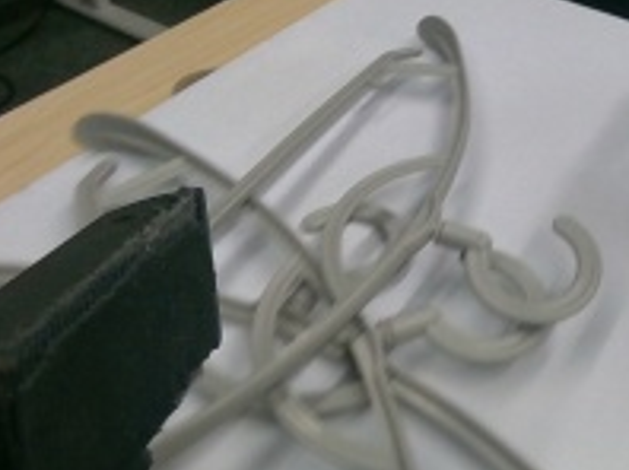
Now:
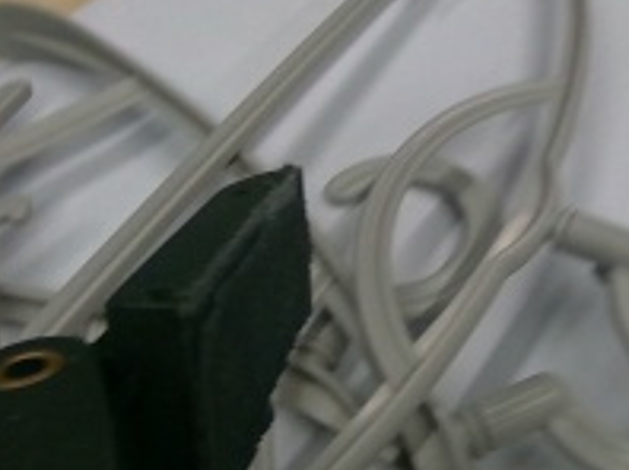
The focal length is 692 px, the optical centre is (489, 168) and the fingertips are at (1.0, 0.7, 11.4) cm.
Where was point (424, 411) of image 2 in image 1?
[356, 322]
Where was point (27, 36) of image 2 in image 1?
[111, 133]
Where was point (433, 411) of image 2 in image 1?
[363, 322]
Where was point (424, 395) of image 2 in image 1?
[355, 313]
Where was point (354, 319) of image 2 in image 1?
[320, 285]
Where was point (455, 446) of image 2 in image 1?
[376, 341]
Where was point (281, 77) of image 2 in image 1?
[278, 153]
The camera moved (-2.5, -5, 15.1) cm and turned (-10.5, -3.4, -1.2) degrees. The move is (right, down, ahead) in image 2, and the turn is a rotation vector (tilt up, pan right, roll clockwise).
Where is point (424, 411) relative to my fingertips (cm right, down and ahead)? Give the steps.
Match in image 1: (356, 322)
Lens distortion: small
Without the rotation = (356, 322) rotated by (10.5, 3.4, 1.2) degrees = (399, 190)
Parallax in y = 190 - 411 = -221 px
Pixels from centre = 190 - 168 = 22 px
Depth = (focal length · move down - pixels from centre · move ahead) / parallax = (692 · (-5) - 22 · 15.1) / (-221) = (-3460 - 332.2) / (-221) = -3792.2 / (-221) = 17.2 cm
Right of the camera = (x - centre x) · depth / focal length = (424 - 489) · 17.2 / 692 = -1.6 cm
Down from the camera = (y - centre y) · depth / focal length = (411 - 168) · 17.2 / 692 = 6.0 cm
From the fingertips = (right, down, depth) - fingertips = (-1.6, 6.0, 17.2) - (1.0, 0.7, 11.4) = (-2.6, 5.3, 5.8) cm
Would the fingertips close on that exact spot? no
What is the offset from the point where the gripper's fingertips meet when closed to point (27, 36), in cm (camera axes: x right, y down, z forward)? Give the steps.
Match in image 1: (111, 133)
Lens distortion: small
Without the rotation = (111, 133) rotated by (10.5, 3.4, 1.2) degrees = (156, -1)
Parallax in x = 156 - 27 = 129 px
Pixels from centre = 156 - 489 = -333 px
Depth = (focal length · move right - pixels from centre · move ahead) / parallax = (692 · (-2.5) - (-333) · 15.1) / 129 = (-1730 - (-5028.3)) / 129 = 3298.3 / 129 = 25.6 cm
Right of the camera ≈ -17.3 cm
Down from the camera ≈ -5.0 cm
From the fingertips = (right, down, depth) - fingertips = (-17.3, -5.0, 25.6) - (1.0, 0.7, 11.4) = (-18.3, -5.7, 14.2) cm
Would the fingertips close on that exact spot? no
